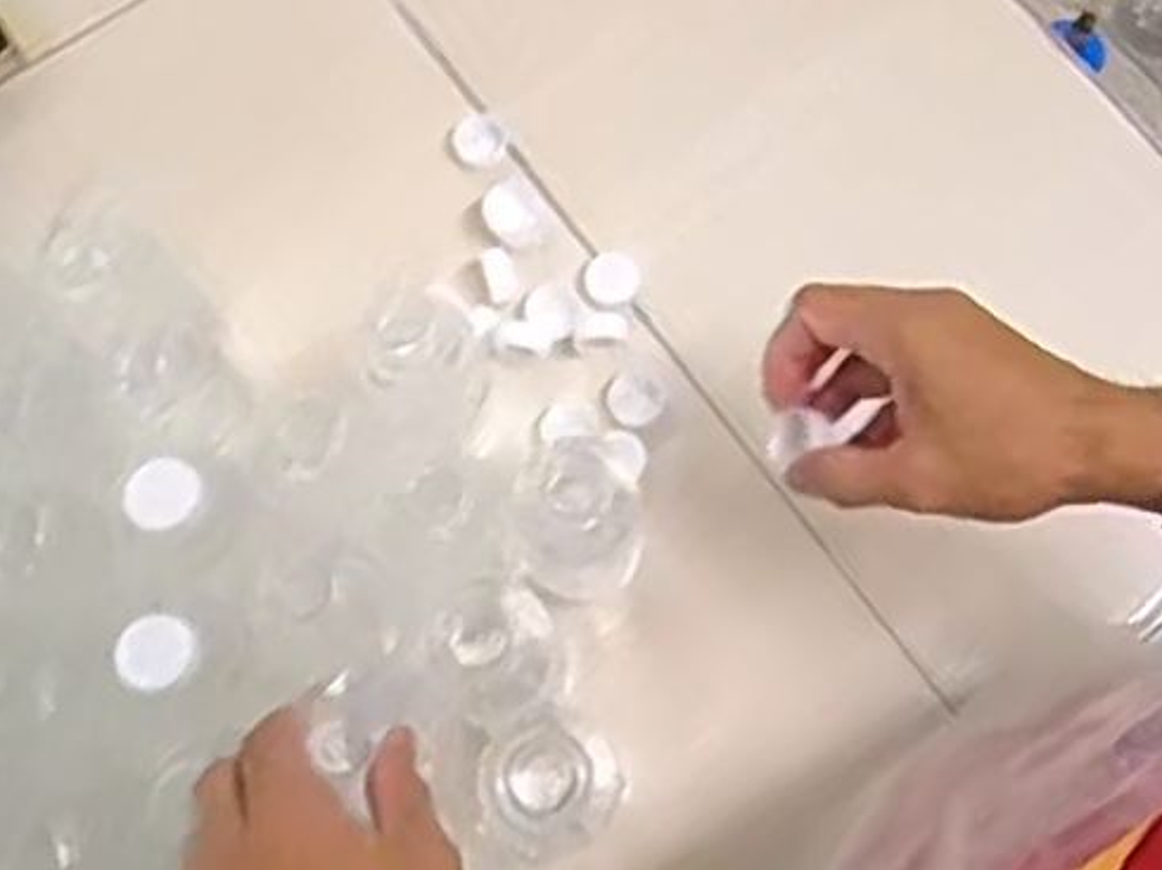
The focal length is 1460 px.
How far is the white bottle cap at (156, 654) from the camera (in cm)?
53.3
